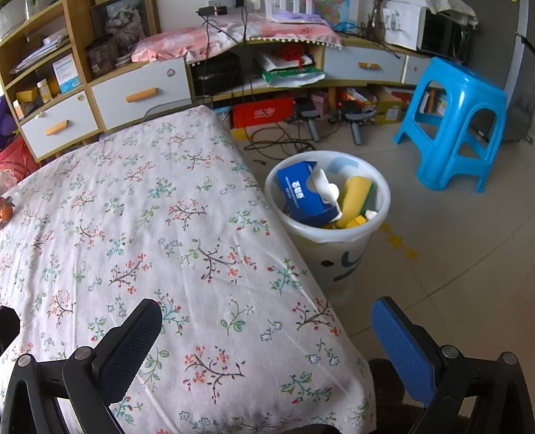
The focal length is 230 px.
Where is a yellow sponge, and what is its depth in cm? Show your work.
Position in the image: (357, 187)
Edge pixels: (339, 197), (363, 206)
Size in the image = sqrt((363 - 339)^2 + (206 - 197)^2) = 26 px
True size ≈ 3.9 cm
Depth = focal length * true size / size in the image = 230 * 3.9 / 26 = 34.5 cm
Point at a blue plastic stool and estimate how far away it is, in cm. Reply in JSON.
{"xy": [443, 153], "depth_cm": 64.0}
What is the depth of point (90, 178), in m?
0.337
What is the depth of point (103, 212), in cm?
27.9
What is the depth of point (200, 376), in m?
0.161
